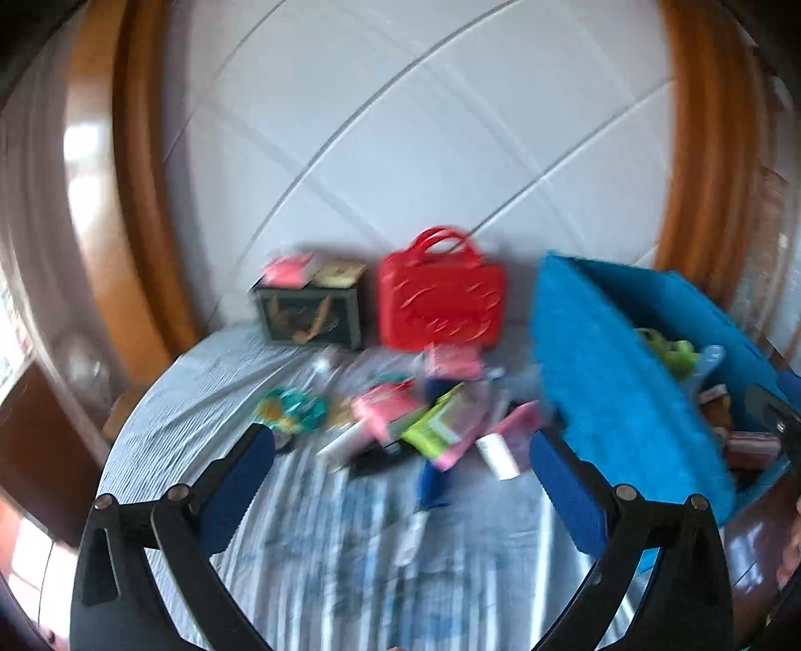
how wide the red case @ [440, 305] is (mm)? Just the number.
302
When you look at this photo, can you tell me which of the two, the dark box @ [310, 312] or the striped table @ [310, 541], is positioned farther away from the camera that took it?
dark box
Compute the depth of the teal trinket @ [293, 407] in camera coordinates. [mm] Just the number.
593
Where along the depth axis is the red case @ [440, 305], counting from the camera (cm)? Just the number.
69.4
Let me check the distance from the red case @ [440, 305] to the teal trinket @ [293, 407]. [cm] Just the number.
39.2
